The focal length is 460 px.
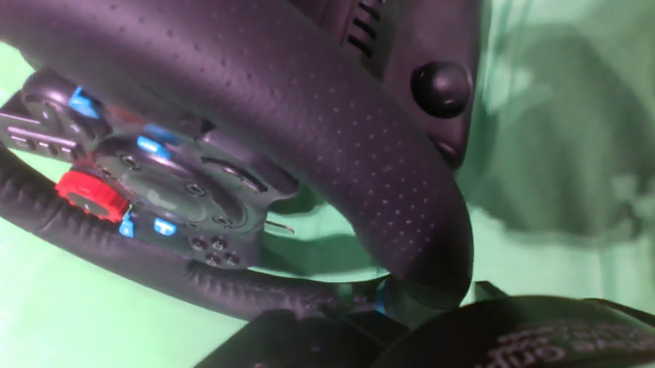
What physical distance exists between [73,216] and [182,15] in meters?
0.246

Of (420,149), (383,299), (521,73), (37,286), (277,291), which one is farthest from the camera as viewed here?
(37,286)

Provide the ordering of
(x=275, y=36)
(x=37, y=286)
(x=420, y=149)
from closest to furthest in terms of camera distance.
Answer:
(x=275, y=36), (x=420, y=149), (x=37, y=286)

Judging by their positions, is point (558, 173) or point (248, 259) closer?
point (248, 259)

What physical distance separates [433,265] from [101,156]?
0.146m

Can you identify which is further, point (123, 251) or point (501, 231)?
point (501, 231)

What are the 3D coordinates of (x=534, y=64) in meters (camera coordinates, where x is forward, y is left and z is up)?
(0.349, -0.151, 0.091)

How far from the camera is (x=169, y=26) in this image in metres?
0.096

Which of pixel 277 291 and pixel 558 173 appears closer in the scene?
pixel 277 291

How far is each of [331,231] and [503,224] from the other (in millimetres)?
141

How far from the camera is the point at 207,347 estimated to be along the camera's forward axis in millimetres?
413

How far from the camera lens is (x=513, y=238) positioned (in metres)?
0.381

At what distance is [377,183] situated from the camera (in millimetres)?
122

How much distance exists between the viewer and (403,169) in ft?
0.407

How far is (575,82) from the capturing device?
34.9 centimetres

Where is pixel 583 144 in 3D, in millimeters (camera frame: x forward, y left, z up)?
(360, -193, 32)

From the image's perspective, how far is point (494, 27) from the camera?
34.7 centimetres

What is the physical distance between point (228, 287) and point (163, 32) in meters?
0.246

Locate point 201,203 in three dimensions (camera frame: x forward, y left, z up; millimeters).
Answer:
(212, 61, -8)

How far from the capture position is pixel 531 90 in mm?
354

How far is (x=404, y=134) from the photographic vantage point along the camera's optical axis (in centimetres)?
12.4

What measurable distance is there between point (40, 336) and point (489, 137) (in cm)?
43.1

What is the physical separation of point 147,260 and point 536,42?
1.034 feet
